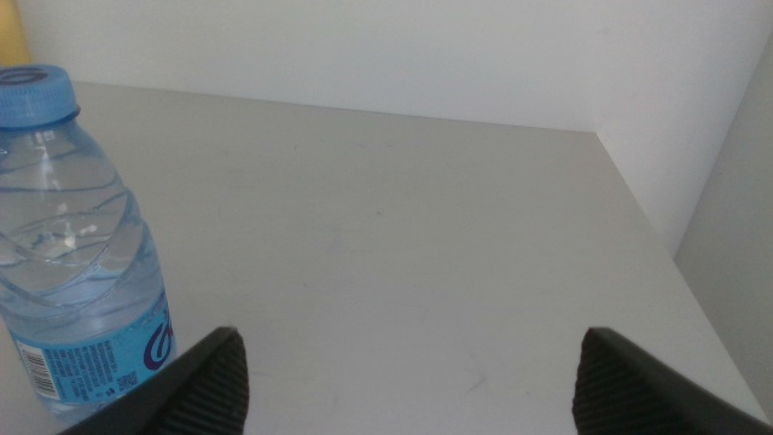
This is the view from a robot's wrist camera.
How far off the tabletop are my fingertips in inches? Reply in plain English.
The tips are 5.5 in up.

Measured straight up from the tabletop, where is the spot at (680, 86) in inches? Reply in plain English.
Its height is 2.6 in.

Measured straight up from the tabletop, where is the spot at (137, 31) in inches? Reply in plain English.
It's 2.7 in up.

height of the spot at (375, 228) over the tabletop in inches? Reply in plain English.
Its height is 0.0 in.

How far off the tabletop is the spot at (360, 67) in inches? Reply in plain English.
It's 2.1 in up.

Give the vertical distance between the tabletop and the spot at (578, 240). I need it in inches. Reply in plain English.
It's 0.0 in up.

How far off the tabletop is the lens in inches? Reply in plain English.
It's 9.0 in up.

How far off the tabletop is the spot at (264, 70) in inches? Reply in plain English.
It's 1.5 in up.

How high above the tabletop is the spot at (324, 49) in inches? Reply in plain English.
Its height is 2.7 in.

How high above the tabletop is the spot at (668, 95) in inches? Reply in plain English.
It's 2.1 in up.

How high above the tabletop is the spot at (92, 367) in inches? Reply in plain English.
Its height is 1.9 in.

